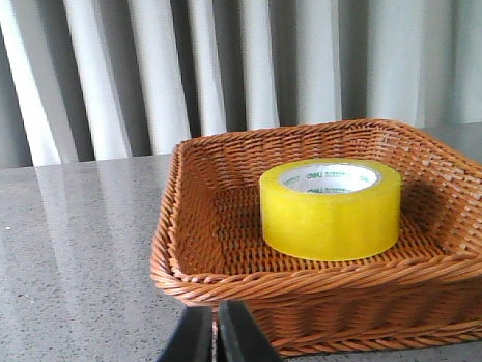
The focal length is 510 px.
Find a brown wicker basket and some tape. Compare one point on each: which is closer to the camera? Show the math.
Brown wicker basket: pixel (391, 298), depth ≈ 26.5 cm
Tape: pixel (329, 210), depth ≈ 36.4 cm
Comparison: 26.5 < 36.4
Closer: brown wicker basket
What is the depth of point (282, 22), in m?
0.731
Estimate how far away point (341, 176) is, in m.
0.442
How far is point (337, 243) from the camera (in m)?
0.373
